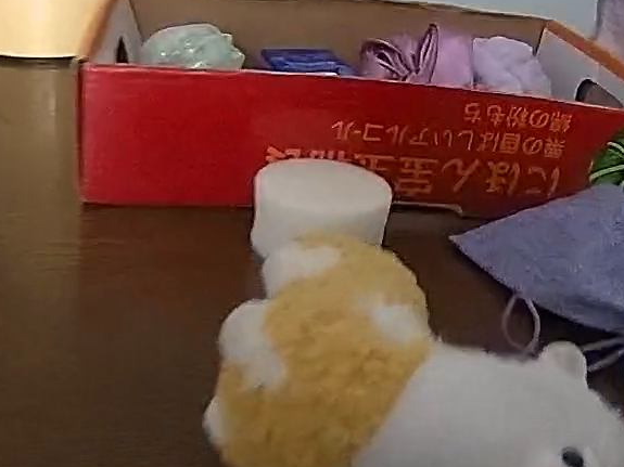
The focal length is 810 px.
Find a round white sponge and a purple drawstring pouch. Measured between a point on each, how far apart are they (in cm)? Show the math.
Round white sponge: at (323, 208), depth ≈ 33.3 cm
Purple drawstring pouch: at (609, 287), depth ≈ 32.0 cm
Difference across the image ≈ 12.1 cm
Depth difference = 33.3 - 32.0 = 1.3 cm
Straight-line distance = sqrt(difference across the image^2 + depth difference^2) = sqrt(12.1^2 + 1.3^2) = 12.2 cm
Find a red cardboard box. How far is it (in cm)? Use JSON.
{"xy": [359, 141], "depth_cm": 37.7}
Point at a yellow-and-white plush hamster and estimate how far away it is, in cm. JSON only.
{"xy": [414, 412], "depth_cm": 20.5}
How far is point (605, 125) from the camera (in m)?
0.396
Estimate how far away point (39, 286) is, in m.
0.309
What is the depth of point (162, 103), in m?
0.346
